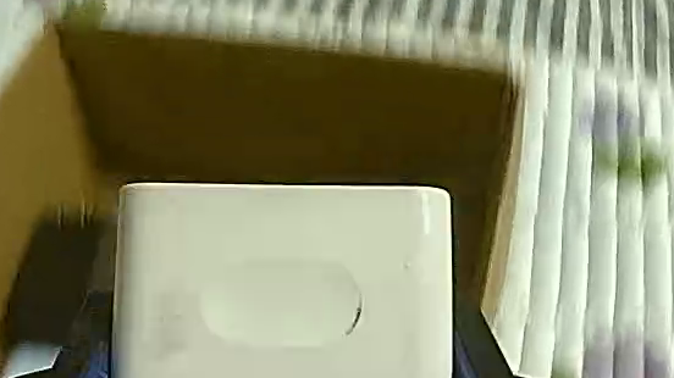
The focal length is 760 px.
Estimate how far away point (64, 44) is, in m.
0.359
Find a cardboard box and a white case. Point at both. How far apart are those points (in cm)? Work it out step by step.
Cardboard box: pixel (103, 109), depth ~ 39.0 cm
White case: pixel (280, 318), depth ~ 9.9 cm
Difference in the image plane ~ 9.9 cm
Depth difference = 39.0 - 9.9 = 29.1 cm
Straight-line distance = sqrt(difference in the image plane**2 + depth difference**2) = sqrt(9.9**2 + 29.1**2) = 30.7 cm
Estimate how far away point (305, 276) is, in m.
0.101
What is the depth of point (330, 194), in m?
0.105
